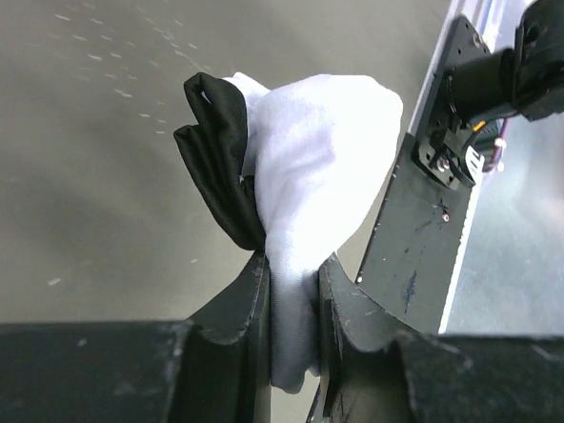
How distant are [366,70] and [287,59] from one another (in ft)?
0.283

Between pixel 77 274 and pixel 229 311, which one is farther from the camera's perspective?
pixel 77 274

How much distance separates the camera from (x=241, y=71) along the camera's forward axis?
0.844 feet

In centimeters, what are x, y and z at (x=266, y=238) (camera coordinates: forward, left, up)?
(12.5, 0.5, -0.9)

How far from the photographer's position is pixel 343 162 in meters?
0.122

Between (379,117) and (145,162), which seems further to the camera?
(145,162)

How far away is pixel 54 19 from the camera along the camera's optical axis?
19.7cm

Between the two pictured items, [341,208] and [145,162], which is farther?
[145,162]

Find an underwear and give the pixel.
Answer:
(318, 143)

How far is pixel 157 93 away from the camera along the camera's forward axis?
0.736ft

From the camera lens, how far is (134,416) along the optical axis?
3.7 cm

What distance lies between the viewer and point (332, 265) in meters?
0.120

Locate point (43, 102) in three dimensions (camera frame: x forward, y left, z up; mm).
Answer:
(192, 122, 56)

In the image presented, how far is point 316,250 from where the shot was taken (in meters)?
0.119

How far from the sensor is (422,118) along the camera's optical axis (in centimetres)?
36.3

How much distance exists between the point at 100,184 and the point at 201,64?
0.100m

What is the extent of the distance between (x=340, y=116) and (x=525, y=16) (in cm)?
27.7

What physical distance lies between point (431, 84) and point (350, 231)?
31.4cm
